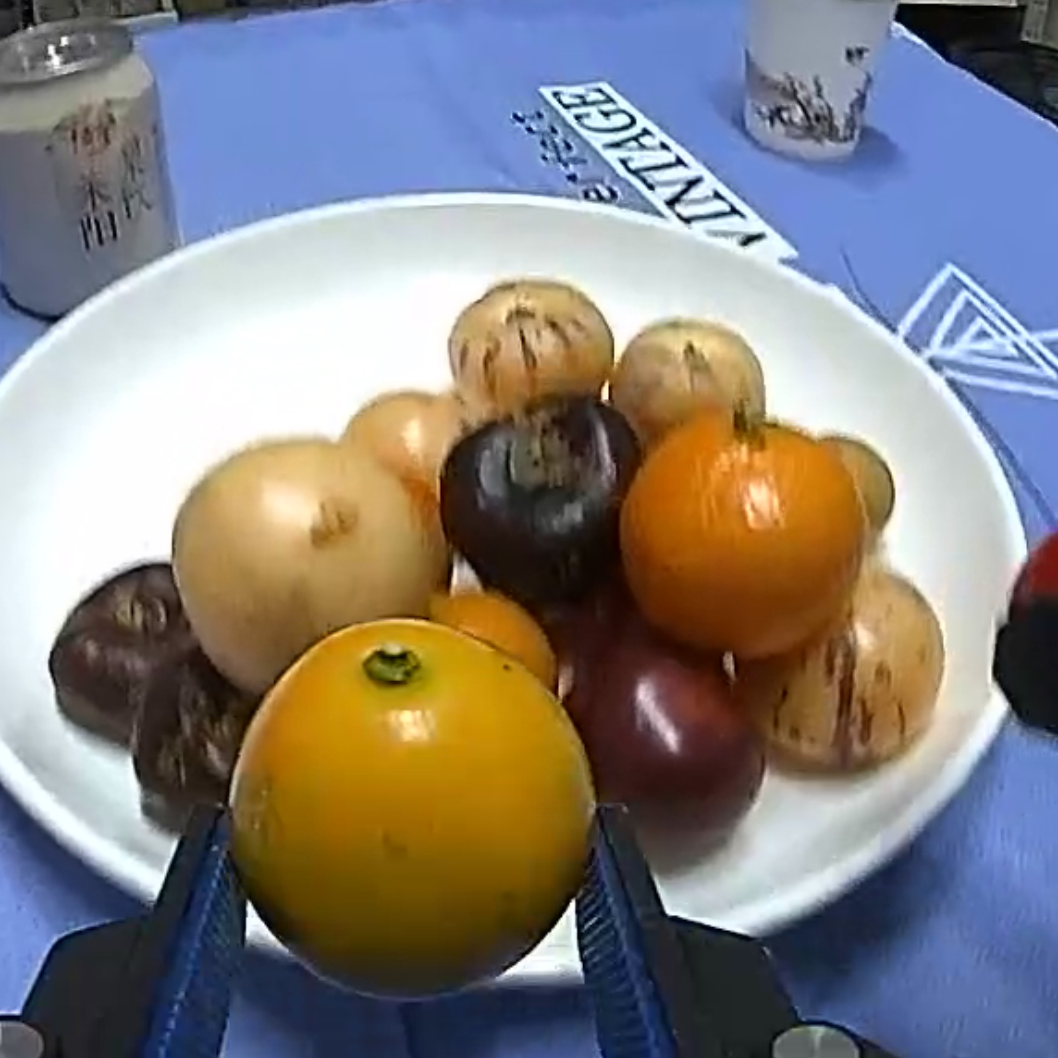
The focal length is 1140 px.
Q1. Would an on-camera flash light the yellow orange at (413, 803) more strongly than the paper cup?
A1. yes

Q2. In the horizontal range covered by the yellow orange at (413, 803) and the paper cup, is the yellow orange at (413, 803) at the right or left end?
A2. left

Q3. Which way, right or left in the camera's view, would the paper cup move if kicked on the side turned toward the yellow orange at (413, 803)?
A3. right

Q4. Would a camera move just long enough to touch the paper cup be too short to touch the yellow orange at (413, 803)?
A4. no

